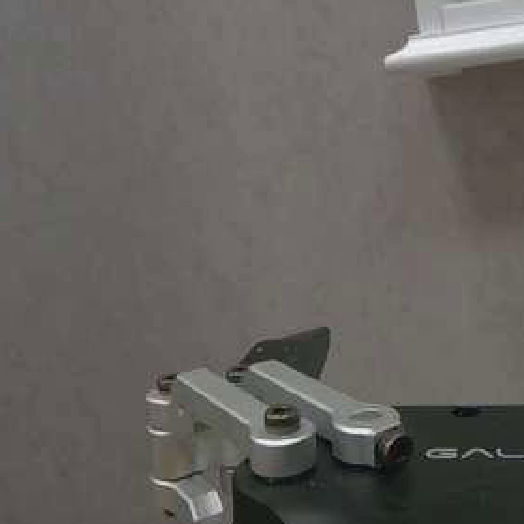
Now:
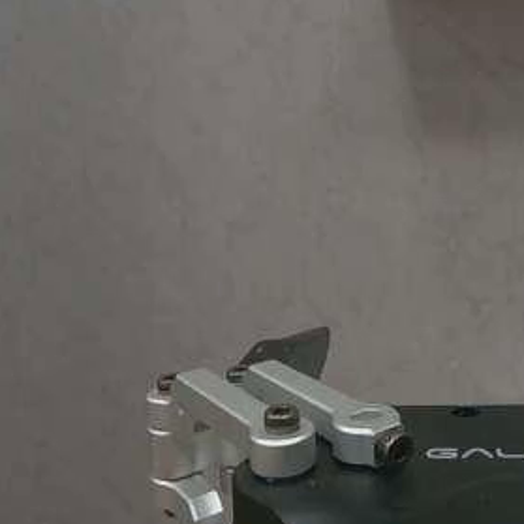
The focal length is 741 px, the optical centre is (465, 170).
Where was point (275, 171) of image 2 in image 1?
[331, 276]
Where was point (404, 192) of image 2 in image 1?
[465, 286]
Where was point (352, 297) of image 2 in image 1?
[420, 398]
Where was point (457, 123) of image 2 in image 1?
[513, 210]
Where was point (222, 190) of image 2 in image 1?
[278, 300]
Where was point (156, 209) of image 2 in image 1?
[212, 325]
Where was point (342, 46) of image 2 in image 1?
[390, 144]
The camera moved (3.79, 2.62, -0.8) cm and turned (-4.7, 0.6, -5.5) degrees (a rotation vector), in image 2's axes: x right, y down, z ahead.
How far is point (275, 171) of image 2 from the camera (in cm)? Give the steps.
Match in image 1: (331, 276)
Lens distortion: small
Without the rotation = (331, 276) rotated by (4.7, -0.6, 5.5) degrees = (317, 201)
Parallax in x = 317 − 275 = 42 px
Pixels from centre = 317 − 465 = -148 px
Depth = (focal length × move right − pixels from centre × move ahead) / parallax = (741 × 3.79 − (-148) × (-0.8)) / 42 = (2808.39 − 118.4) / 42 = 2689.99 / 42 = 64.0 cm
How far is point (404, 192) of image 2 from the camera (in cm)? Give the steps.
Match in image 1: (465, 286)
Lens distortion: small
Without the rotation = (465, 286) rotated by (4.7, -0.6, 5.5) degrees = (449, 224)
Parallax in x = 449 − 404 = 45 px
Pixels from centre = 449 − 465 = -16 px
Depth = (focal length × move right − pixels from centre × move ahead) / parallax = (741 × 3.79 − (-16) × (-0.8)) / 45 = (2808.39 − 12.8) / 45 = 2795.59 / 45 = 62.1 cm
